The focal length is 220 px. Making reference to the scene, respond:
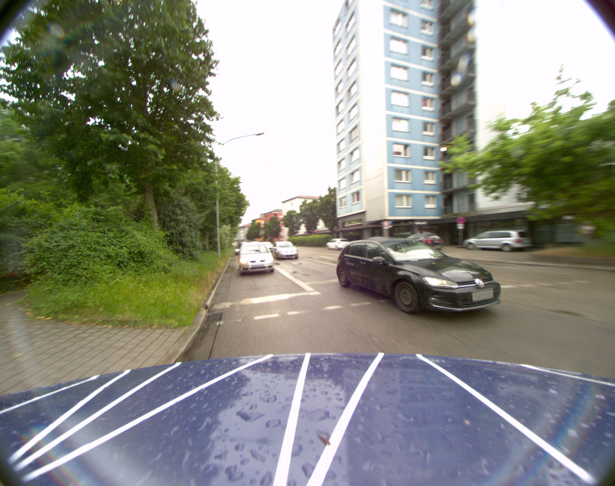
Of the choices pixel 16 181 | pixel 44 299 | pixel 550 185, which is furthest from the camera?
pixel 16 181

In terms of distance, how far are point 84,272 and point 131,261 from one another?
3.14ft

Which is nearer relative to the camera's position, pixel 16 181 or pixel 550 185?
pixel 550 185

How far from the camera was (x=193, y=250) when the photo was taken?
1059cm

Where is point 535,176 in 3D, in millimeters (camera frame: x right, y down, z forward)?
(12201, -3709, 11610)

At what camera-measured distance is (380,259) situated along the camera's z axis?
6.27 metres

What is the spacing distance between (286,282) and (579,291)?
8386 millimetres

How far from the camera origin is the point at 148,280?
5591mm

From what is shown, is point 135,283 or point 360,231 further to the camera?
point 360,231

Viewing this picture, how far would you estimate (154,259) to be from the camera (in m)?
6.10

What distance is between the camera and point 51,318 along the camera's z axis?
3846 mm

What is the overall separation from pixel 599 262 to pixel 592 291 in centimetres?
649

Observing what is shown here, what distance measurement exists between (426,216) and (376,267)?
22.8 m

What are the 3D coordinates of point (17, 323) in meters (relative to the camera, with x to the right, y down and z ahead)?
(-5.13, 1.37, 3.80)

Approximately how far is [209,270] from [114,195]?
15035mm

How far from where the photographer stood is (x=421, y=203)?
79.1 ft

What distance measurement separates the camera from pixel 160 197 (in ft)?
28.6

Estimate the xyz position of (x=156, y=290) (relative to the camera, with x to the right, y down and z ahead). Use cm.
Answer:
(-370, 108, 523)

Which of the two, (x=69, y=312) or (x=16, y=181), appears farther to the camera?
(x=16, y=181)

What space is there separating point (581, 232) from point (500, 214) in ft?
29.2

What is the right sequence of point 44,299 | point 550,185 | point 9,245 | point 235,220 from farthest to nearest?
point 235,220
point 550,185
point 9,245
point 44,299

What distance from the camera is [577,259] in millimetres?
10062

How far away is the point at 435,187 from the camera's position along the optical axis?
80.9ft
